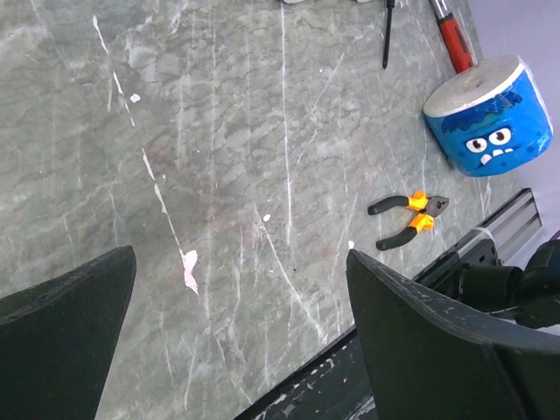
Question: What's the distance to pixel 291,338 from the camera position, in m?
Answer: About 0.332 meters from the camera.

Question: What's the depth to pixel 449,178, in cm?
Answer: About 52.1 centimeters from the camera.

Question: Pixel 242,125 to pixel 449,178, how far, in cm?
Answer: approx 32.5 centimeters

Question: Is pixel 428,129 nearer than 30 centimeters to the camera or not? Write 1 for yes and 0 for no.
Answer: 0

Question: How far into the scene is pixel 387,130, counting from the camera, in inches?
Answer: Maybe 17.8 inches.

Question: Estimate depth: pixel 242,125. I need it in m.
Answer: Somewhere near 0.327 meters.

